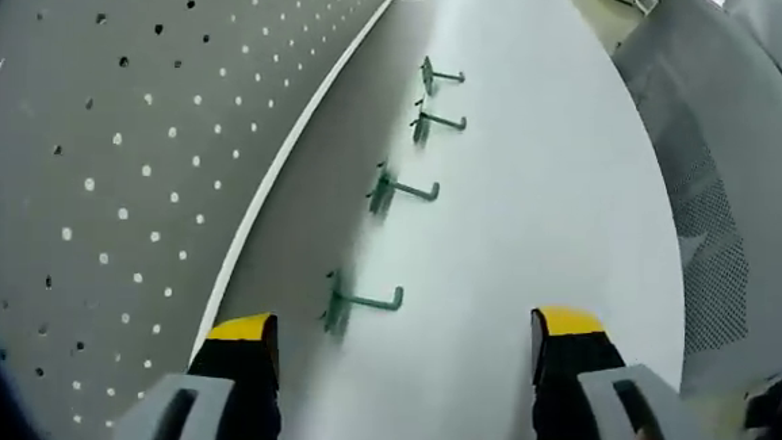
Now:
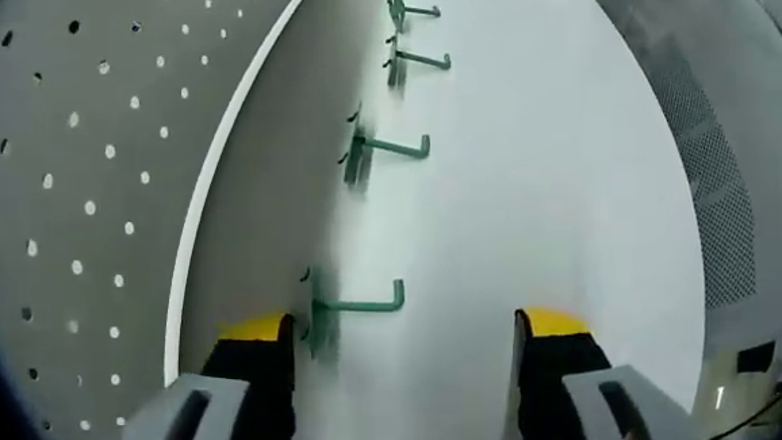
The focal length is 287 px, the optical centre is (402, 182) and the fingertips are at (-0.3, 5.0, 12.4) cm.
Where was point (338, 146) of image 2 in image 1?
[368, 184]
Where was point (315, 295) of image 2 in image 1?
[336, 288]
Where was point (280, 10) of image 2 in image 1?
[331, 65]
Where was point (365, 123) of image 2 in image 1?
[390, 170]
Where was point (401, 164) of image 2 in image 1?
[415, 203]
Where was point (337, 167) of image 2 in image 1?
[365, 199]
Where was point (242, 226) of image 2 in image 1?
[285, 232]
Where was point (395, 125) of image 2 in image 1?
[415, 172]
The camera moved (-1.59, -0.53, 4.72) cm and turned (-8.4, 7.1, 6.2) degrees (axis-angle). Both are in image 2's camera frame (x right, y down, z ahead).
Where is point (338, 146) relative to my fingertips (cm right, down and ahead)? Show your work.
Same point in image 1: (368, 184)
Lens distortion: small
Corrected for the turn = (368, 184) rotated by (8.4, -7.1, -6.2) degrees = (329, 147)
Parallax in x = 329 - 338 = -9 px, too small to triangulate
Depth ~ 15.9 cm
Right of the camera = (x - centre x) * depth / focal length = (338 - 402) * 15.9 / 287 = -3.5 cm
Down from the camera = (y - centre y) * depth / focal length = (146 - 182) * 15.9 / 287 = -2.0 cm
From the fingertips = (right, down, depth) - fingertips = (-3.5, -2.0, 15.9) - (-0.3, 5.0, 12.4) = (-3.2, -7.0, 3.5) cm
Between the fingers? no
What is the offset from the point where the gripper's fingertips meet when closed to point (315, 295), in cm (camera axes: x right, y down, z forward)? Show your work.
Same point in image 1: (336, 288)
Lens distortion: small
Corrected for the turn = (336, 288) rotated by (8.4, -7.1, -6.2) degrees = (311, 253)
Parallax in y = 253 - 295 = -42 px
Pixels from centre = 253 - 182 = 71 px
Depth = (focal length * move down - pixels from centre * move ahead) / parallax = (287 * (-0.53) - 71 * 4.72) / (-42) = (-152.11 - 335.12) / (-42) = -487.23 / (-42) = 11.6 cm
Right of the camera ~ -3.9 cm
Down from the camera ~ 5.0 cm
From the fingertips = (right, down, depth) - fingertips = (-3.9, 5.0, 11.6) - (-0.3, 5.0, 12.4) = (-3.6, 0.0, -0.8) cm
Between the fingers? maybe
